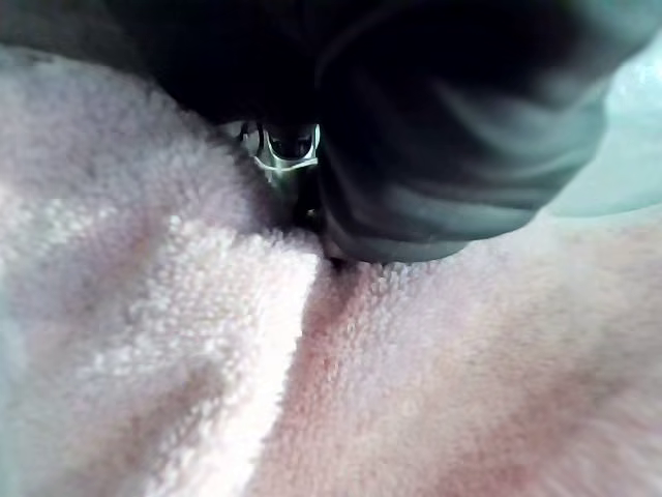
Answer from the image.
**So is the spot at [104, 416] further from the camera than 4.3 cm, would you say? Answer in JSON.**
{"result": true}

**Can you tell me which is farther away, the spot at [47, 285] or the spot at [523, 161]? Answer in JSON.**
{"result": "spot at [47, 285]"}

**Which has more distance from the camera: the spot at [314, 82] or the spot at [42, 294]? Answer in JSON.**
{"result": "spot at [42, 294]"}

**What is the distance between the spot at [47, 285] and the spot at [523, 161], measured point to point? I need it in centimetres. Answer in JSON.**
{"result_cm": 14.7}

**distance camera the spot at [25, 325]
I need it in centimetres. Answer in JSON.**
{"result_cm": 10.5}

